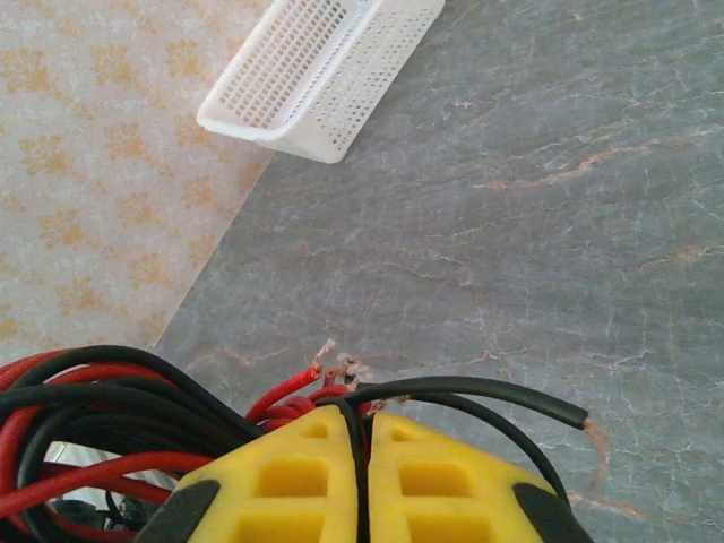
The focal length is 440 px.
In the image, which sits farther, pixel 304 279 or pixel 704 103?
pixel 304 279

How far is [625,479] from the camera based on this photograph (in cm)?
26.2

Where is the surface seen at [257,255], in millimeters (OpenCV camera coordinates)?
(-142, -16, 573)

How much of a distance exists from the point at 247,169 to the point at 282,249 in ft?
0.809

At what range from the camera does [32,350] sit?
1.902 feet

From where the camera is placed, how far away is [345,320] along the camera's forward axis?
440 millimetres

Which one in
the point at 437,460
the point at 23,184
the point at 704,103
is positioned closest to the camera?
the point at 437,460

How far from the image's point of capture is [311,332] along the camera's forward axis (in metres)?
0.459

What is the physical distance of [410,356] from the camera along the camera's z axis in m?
0.381

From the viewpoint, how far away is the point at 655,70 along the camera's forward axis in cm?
37.2

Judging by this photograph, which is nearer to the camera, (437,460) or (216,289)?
(437,460)

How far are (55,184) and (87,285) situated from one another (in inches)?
5.52

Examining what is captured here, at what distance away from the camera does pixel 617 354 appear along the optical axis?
0.963ft

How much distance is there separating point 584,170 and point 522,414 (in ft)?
0.681

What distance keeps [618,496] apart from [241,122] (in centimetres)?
63.4

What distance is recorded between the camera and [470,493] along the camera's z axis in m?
0.067

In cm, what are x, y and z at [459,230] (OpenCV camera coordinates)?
(8.7, -3.5, 41.2)
